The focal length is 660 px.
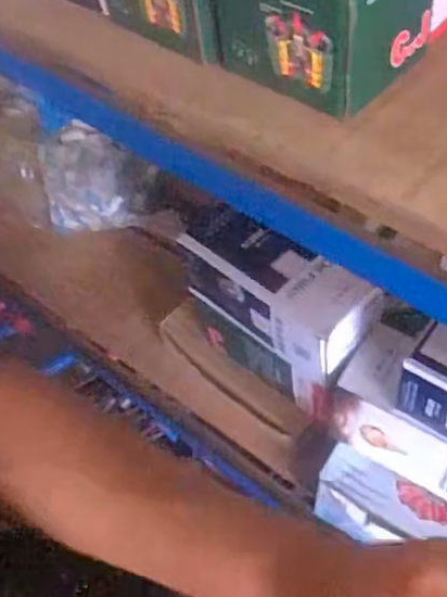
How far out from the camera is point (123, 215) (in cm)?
101.3

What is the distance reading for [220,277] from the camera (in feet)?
2.32

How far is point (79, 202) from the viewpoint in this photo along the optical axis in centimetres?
100.4

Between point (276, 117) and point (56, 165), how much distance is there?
673mm

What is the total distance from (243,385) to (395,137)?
523 mm

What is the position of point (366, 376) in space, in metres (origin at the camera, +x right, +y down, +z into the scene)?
(0.149, 0.077, 0.669)

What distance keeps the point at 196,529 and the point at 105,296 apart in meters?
0.76

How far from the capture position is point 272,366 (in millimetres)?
779

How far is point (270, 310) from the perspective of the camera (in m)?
0.67

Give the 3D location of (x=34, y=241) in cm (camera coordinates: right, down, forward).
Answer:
(-30.0, -9.9, 112.0)

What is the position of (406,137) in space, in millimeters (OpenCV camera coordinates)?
(109, -97, 373)

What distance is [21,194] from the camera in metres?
1.12

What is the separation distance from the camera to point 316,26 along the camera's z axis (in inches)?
13.71

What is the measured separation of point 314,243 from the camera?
1.142 ft

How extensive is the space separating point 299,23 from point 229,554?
0.915 feet

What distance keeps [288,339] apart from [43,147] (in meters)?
0.57

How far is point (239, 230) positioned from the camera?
72.4cm
